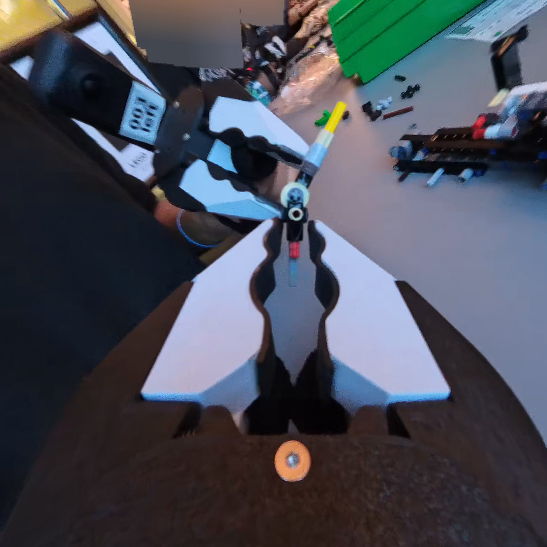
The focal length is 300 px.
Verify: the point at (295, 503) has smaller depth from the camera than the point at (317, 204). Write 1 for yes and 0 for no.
1
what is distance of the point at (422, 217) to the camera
22 cm.
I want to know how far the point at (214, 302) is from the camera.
9 cm.
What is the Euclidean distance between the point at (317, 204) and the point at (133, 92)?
20 cm.
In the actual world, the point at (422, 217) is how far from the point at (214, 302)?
20 cm.
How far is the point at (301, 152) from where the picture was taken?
15 cm.
